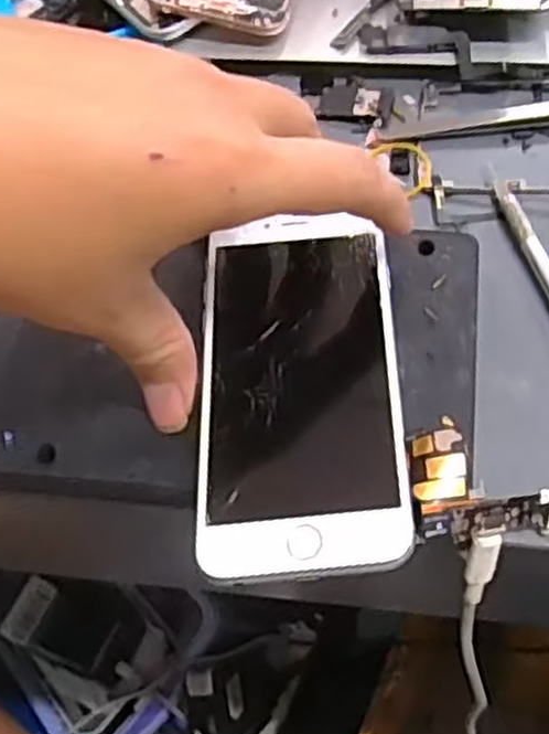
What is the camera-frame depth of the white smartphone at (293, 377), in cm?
28.2
